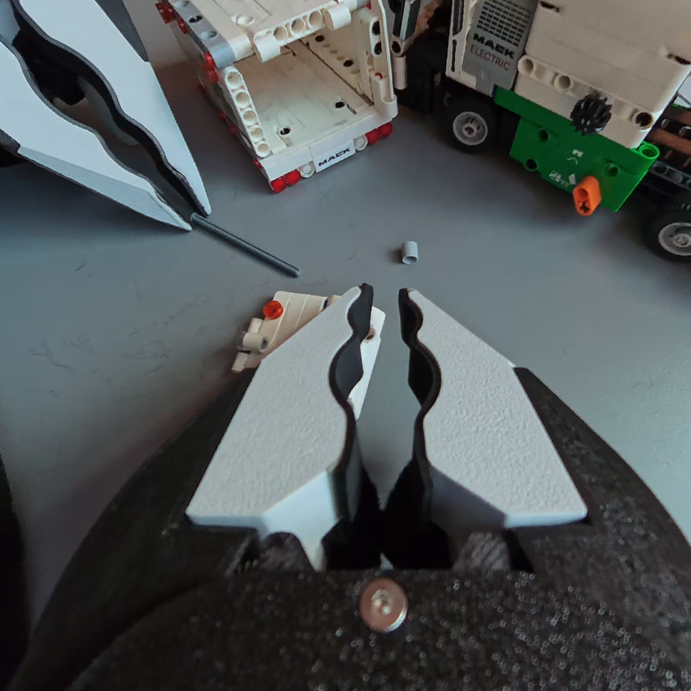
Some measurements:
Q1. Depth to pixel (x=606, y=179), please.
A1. About 15.3 cm.

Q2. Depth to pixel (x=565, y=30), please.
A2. About 12.4 cm.

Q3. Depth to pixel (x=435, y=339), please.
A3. About 10.3 cm.

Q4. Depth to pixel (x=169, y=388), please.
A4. About 17.7 cm.

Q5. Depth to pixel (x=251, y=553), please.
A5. About 6.4 cm.

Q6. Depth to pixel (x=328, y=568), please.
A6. About 14.4 cm.

